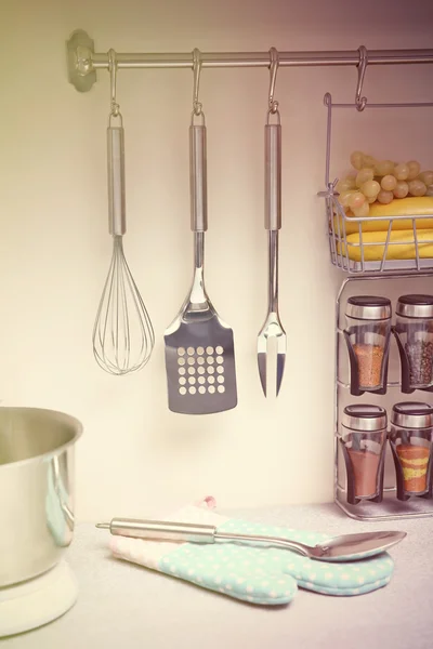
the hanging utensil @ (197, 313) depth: 1.41 m
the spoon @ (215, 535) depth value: 1.33 m
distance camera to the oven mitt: 1.29 m
